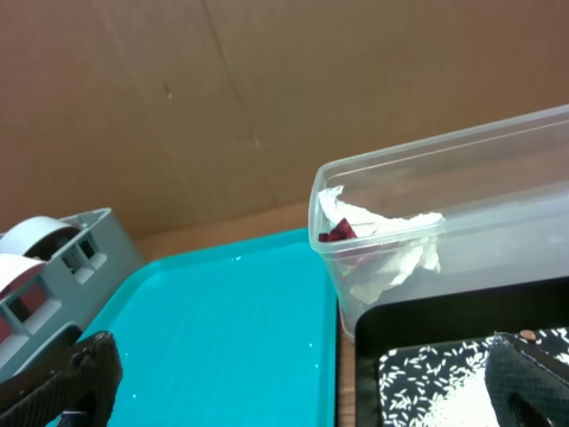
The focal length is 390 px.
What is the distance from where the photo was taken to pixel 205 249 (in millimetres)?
552

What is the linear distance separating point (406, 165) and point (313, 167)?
207 millimetres

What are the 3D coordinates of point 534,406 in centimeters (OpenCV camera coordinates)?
(5.0, 3.9, 7.5)

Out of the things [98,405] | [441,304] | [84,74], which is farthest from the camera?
[84,74]

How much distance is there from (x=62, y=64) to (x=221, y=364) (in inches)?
20.23

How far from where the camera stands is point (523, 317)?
28.2 cm

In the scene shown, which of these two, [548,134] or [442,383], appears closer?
[442,383]

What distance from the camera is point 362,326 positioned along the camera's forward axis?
30.0cm

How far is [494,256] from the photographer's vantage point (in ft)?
0.929

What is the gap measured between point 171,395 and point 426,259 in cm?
24.9

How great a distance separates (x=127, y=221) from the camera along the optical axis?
714 mm

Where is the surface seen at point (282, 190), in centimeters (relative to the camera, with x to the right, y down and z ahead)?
(-0.2, -3.8, 64.1)

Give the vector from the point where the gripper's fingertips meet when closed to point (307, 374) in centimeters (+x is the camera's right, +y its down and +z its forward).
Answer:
(1.5, 9.8, 22.2)

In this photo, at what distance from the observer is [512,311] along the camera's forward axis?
0.282m

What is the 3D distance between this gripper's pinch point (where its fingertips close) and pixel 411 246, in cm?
21.0

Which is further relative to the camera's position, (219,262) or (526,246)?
(219,262)

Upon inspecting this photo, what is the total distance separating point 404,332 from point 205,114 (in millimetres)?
441

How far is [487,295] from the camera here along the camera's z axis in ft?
0.925

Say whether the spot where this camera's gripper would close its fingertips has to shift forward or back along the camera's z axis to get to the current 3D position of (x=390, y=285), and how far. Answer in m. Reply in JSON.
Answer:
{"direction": "forward", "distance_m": 0.209}

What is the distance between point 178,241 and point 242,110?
0.246m

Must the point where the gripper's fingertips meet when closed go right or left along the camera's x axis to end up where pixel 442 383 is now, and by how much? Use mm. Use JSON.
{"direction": "right", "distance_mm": 109}

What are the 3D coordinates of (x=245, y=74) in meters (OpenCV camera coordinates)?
(-0.055, -0.202, 0.560)

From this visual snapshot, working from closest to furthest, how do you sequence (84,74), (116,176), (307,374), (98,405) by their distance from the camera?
(98,405) → (307,374) → (84,74) → (116,176)

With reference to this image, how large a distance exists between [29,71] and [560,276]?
28.80 inches

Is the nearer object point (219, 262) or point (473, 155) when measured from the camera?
point (473, 155)

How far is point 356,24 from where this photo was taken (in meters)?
0.510

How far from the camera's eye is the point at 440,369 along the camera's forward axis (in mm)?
280
